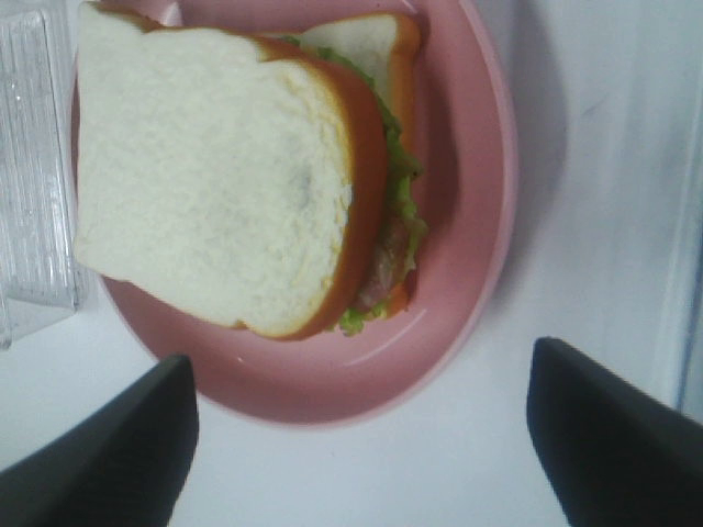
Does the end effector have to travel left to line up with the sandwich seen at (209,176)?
Yes.
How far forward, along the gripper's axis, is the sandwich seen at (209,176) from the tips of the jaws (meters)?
0.082
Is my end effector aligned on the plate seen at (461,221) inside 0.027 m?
No.
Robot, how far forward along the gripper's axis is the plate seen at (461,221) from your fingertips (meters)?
0.085
